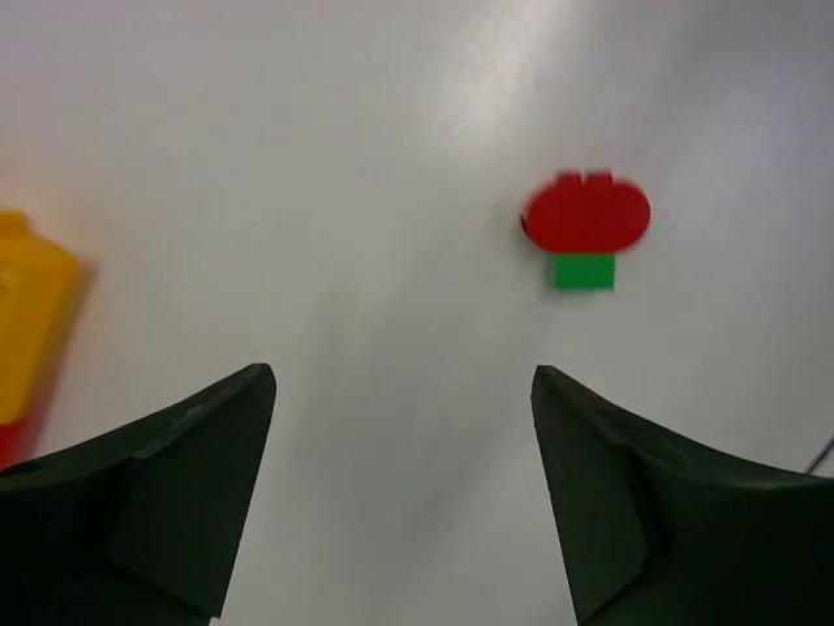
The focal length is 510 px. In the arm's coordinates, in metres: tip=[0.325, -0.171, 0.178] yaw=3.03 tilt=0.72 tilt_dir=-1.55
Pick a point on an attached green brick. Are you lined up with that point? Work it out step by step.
Attached green brick: at (575, 273)
Going straight down, the gripper lands at: (443, 299)
Error right in the image ≈ 0.073 m
Error up in the image ≈ 0.019 m
Image right, in the arm's axes = (cos(yaw), sin(yaw)) = (cos(3.03), sin(3.03)) = (-0.994, 0.111)
Image up, in the arm's axes = (-sin(yaw), cos(yaw)) = (-0.111, -0.994)
Move = error right * image right + error up * image up = 0.073 * (-0.994, 0.111) + 0.019 * (-0.111, -0.994) = (-0.075, -0.011) m
Target = tip + move = (0.325, -0.171) + (-0.075, -0.011) = (0.250, -0.182) m
Distance to move = sqrt((-0.075)^2 + (-0.011)^2) = 0.076 m
Lined up (within 0.02 m)? 0.076 >= 0.02, so no
